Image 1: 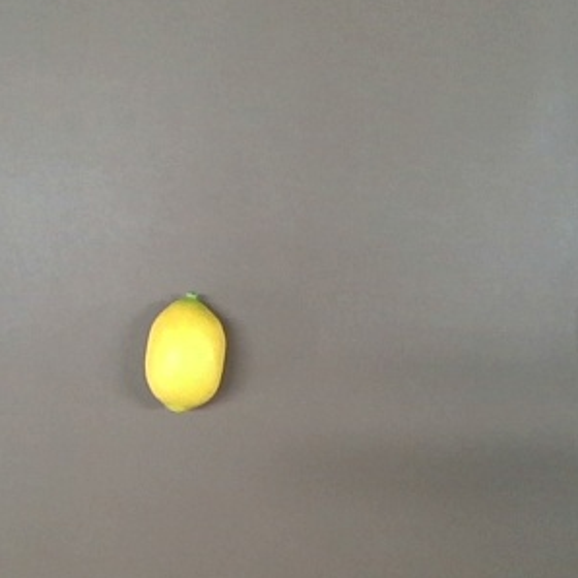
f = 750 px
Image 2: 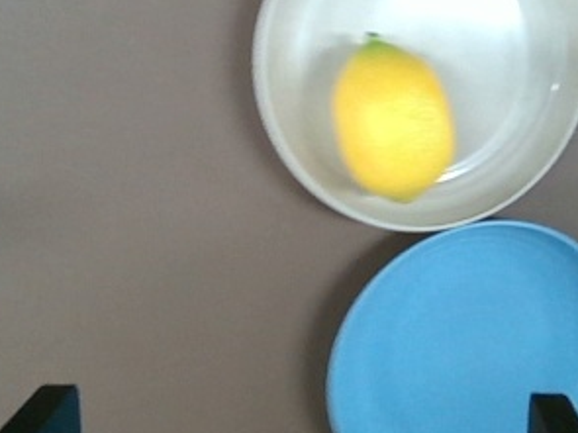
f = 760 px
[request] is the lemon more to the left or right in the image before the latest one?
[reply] left
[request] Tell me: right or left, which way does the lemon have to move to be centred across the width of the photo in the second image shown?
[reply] left
